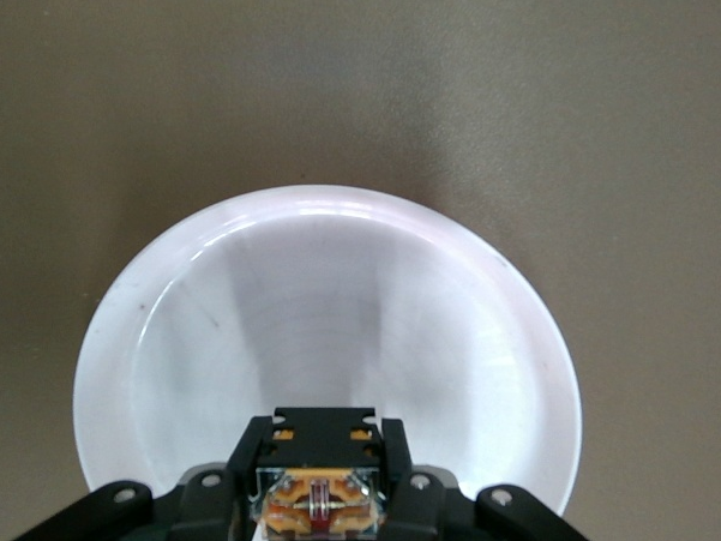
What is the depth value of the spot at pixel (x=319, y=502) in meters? approximately 0.125 meters
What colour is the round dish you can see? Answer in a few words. White with a pinkish tint
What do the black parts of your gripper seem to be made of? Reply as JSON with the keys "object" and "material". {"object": "black gripper parts", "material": "plastic"}
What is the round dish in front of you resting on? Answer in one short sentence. The dish is resting on a plain, flat brownish-grey surface.
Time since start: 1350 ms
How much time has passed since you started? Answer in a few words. 1350 ms
